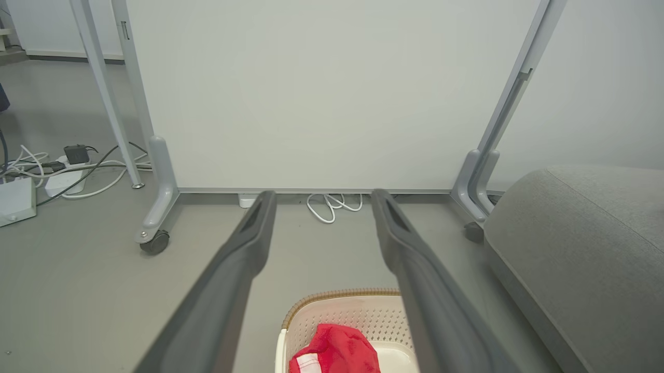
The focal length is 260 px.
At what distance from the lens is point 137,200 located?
80.9 cm

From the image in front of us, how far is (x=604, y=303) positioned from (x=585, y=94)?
70.4 cm

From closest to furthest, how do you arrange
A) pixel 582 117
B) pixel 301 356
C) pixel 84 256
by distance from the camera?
1. pixel 301 356
2. pixel 84 256
3. pixel 582 117

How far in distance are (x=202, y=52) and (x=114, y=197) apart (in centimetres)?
59.6

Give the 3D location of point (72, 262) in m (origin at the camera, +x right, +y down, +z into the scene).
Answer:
(-0.647, 0.209, 0.594)

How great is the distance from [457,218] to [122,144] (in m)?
1.159

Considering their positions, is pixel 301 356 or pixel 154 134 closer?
pixel 301 356

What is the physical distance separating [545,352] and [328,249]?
554mm

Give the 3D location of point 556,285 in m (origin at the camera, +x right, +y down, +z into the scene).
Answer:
(0.426, 0.204, 0.460)

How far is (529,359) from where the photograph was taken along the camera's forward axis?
517 millimetres

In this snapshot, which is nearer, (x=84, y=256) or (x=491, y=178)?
(x=84, y=256)

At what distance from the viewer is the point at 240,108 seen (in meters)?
0.658

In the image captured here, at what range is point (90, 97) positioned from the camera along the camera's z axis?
1.309 metres

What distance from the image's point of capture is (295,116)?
2.262 feet

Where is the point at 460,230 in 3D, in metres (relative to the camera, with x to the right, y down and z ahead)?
(0.439, 0.178, 0.855)

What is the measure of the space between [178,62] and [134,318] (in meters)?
0.572

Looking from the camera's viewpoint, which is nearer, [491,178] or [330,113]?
[330,113]

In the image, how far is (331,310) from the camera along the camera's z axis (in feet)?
1.461

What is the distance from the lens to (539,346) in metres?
0.539

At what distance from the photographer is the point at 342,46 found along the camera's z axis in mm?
609

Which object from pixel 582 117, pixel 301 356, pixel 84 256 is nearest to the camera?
pixel 301 356

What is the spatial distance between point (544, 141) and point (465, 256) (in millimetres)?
498

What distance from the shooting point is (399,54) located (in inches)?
25.05
